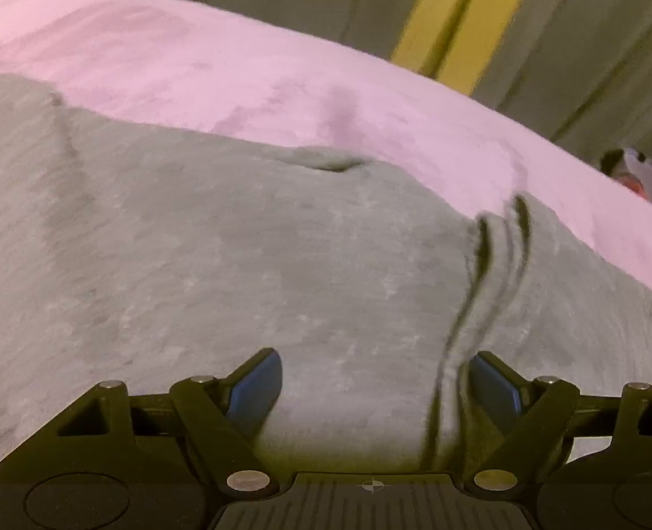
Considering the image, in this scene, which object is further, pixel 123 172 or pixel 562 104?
pixel 562 104

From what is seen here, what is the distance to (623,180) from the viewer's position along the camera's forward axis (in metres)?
0.879

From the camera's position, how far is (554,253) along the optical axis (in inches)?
7.21

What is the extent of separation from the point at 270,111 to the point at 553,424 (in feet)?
0.832

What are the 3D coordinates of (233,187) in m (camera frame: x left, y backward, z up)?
(0.043, -0.185, 0.035)

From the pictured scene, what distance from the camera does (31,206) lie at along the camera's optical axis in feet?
0.496

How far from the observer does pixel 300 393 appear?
0.509 feet

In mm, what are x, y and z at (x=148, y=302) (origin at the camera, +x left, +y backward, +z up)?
(71, -156, -15)

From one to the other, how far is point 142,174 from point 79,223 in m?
0.038

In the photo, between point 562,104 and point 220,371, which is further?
point 562,104

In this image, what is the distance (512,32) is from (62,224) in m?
0.963

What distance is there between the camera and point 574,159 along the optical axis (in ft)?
1.193

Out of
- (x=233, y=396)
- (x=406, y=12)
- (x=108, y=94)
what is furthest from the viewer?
(x=406, y=12)

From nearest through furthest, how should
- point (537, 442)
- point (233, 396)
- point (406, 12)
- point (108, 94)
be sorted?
point (537, 442) → point (233, 396) → point (108, 94) → point (406, 12)

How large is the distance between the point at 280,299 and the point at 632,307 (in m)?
0.193

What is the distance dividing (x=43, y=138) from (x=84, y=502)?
0.589 ft

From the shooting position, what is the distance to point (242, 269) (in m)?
0.172

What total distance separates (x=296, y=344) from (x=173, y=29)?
0.326 metres

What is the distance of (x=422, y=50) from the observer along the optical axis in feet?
2.910

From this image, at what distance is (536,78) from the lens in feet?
2.839

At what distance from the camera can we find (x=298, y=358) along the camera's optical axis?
0.161 metres

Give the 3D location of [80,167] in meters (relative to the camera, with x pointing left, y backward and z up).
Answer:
(0.117, -0.169, 0.045)

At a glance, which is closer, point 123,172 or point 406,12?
point 123,172
